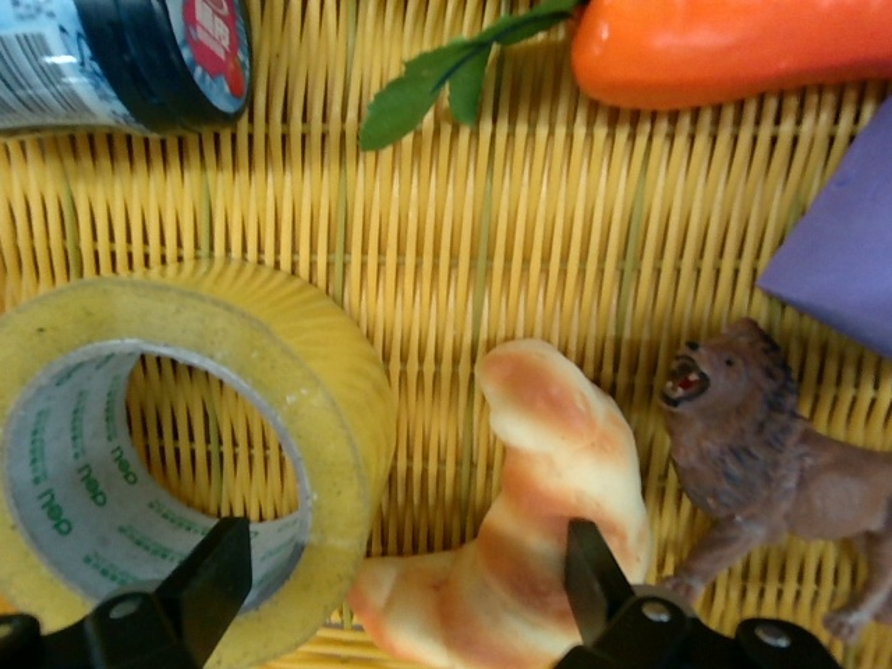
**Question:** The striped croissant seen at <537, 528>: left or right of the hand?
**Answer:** right

